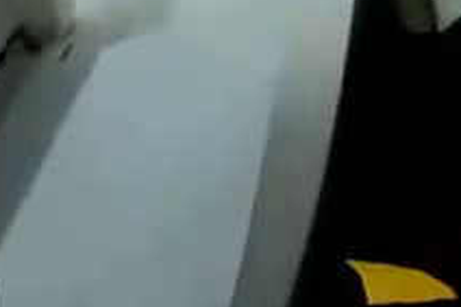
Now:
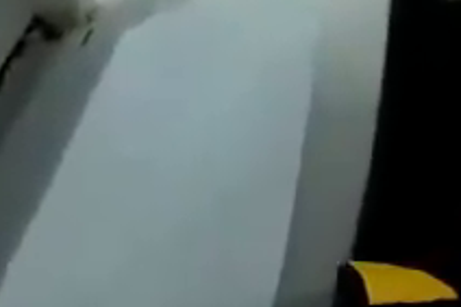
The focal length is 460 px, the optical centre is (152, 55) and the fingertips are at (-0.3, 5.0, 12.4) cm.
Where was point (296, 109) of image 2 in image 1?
[259, 133]
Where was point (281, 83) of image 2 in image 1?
[247, 107]
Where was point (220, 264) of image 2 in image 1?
[187, 269]
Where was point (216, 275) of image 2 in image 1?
[183, 278]
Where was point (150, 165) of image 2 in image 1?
[126, 177]
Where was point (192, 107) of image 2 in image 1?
[166, 125]
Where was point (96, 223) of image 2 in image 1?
[76, 227]
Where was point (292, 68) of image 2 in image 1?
[257, 93]
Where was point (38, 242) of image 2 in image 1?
[19, 245]
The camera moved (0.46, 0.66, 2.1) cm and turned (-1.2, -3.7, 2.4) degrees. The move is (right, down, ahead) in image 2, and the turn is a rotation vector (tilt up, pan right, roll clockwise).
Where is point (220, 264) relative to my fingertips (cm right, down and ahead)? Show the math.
In image 1: (187, 269)
Lens distortion: too large to triangulate
Estimated depth ≈ 14.1 cm
Right of the camera ≈ 2.3 cm
Down from the camera ≈ 7.0 cm
Offset = (right, down, depth) - fingertips = (2.3, 7.0, 14.1) - (-0.3, 5.0, 12.4) = (2.6, 2.0, 1.7) cm
Between the fingers? no
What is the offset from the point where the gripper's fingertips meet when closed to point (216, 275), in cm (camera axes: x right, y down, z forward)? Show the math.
In image 1: (183, 278)
Lens distortion: too large to triangulate
Estimated depth ≈ 13.9 cm
Right of the camera ≈ 2.1 cm
Down from the camera ≈ 7.3 cm
Offset = (right, down, depth) - fingertips = (2.1, 7.3, 13.9) - (-0.3, 5.0, 12.4) = (2.4, 2.3, 1.5) cm
Between the fingers? no
